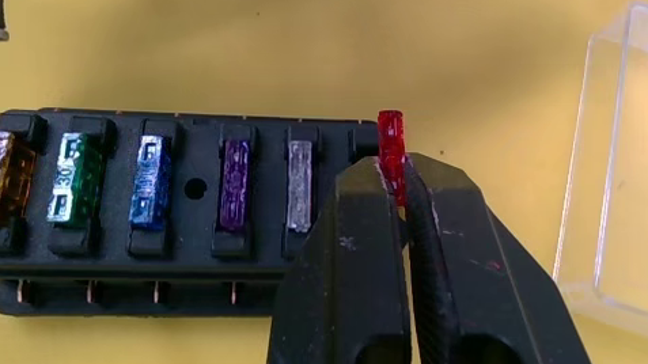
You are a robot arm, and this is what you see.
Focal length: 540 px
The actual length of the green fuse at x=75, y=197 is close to 2.0 centimetres.
